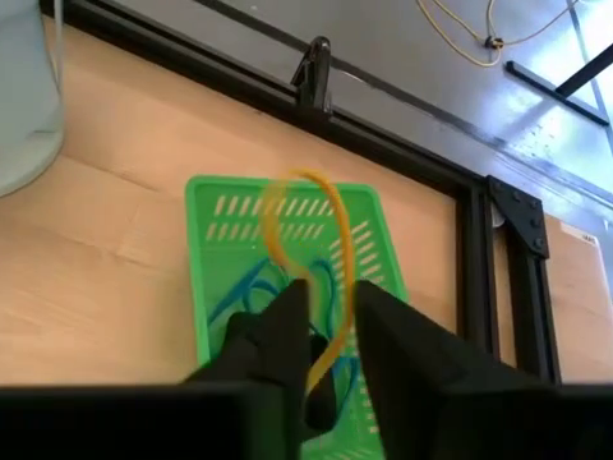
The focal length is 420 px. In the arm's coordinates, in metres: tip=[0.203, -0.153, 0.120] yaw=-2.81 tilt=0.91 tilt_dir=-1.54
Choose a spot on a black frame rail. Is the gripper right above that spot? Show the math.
Black frame rail: pixel (400, 145)
Where the gripper would land: (224, 377)
Gap right in the image ≈ 0.125 m
Gap up in the image ≈ 0.183 m
Image right, in the arm's axes = (cos(yaw), sin(yaw)) = (cos(-2.81), sin(-2.81)) = (-0.946, -0.326)
Image up, in the arm's axes = (-sin(yaw), cos(yaw)) = (0.326, -0.946)
Move = gap right × image right + gap up × image up = 0.125 × (-0.946, -0.326) + 0.183 × (0.326, -0.946) = (-0.059, -0.214) m
New position = tip + move = (0.203, -0.153) + (-0.059, -0.214) = (0.144, -0.367) m
Distance to move = √((-0.059)² + (-0.214)²) = 0.222 m
Lined up (within 0.02 m)? 0.222 ≥ 0.02, so no
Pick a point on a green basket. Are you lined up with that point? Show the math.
Green basket: pixel (225, 220)
Where the gripper would land: (224, 377)
Gap right in the image ≈ -0.013 m
Gap up in the image ≈ 0.080 m
Image right, in the arm's axes = (cos(yaw), sin(yaw)) = (cos(-2.81), sin(-2.81)) = (-0.946, -0.326)
Image up, in the arm's axes = (-sin(yaw), cos(yaw)) = (0.326, -0.946)
Move = gap right × image right + gap up × image up = -0.013 × (-0.946, -0.326) + 0.080 × (0.326, -0.946) = (0.038, -0.071) m
New position = tip + move = (0.203, -0.153) + (0.038, -0.071) = (0.241, -0.224) m
Distance to move = √(0.038² + (-0.071)²) = 0.081 m
Lined up (within 0.02 m)? 0.081 ≥ 0.02, so no
